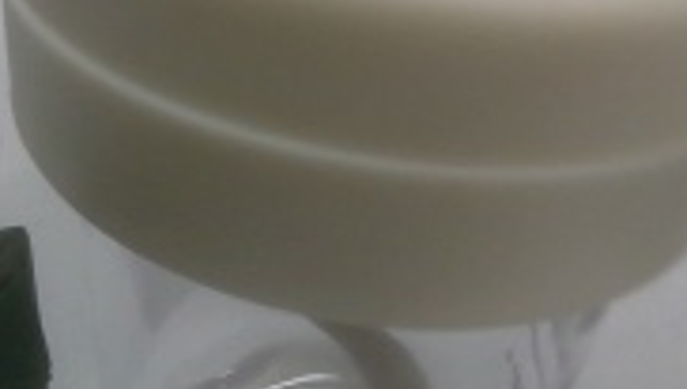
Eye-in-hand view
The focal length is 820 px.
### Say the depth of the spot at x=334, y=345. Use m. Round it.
0.18

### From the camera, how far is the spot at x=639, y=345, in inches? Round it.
8

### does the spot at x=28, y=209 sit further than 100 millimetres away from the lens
yes

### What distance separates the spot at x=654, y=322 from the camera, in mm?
203

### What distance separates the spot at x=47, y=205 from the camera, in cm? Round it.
21

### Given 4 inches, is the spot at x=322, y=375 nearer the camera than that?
no

